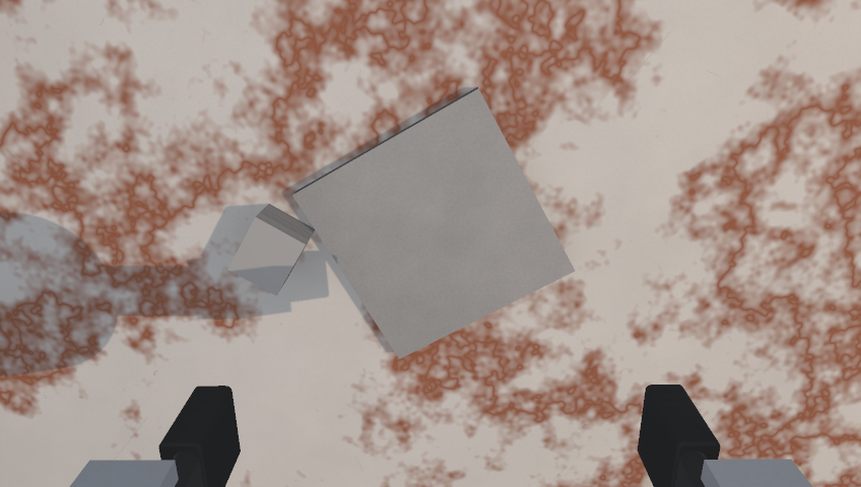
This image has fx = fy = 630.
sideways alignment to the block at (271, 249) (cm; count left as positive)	+5.9
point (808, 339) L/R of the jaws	right
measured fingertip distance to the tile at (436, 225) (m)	0.105
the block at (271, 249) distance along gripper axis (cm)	9.3
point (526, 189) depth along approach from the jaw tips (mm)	105
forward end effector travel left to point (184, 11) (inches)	4.5
